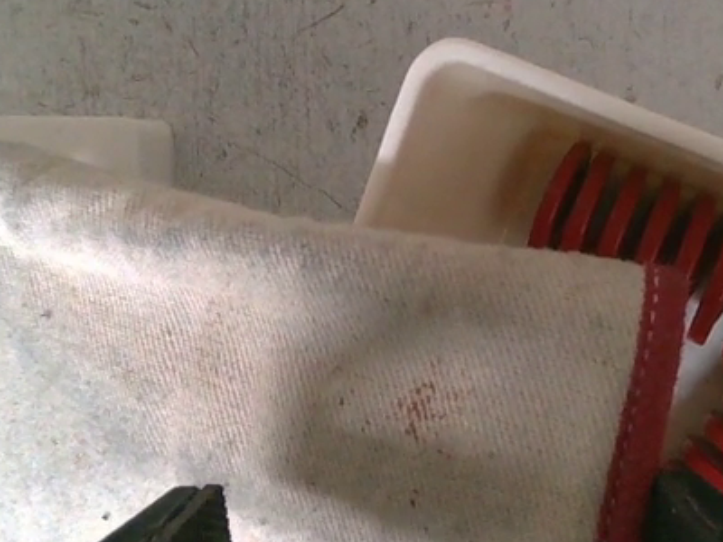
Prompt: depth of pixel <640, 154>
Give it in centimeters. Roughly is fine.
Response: 14 cm

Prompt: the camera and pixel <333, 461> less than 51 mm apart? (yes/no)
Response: No

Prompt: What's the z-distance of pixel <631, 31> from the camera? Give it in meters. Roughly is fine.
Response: 0.16 m

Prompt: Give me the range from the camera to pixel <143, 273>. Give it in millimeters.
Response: 119 mm

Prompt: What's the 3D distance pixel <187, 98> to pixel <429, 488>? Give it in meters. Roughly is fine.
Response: 0.15 m

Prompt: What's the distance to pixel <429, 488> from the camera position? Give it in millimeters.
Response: 101 mm

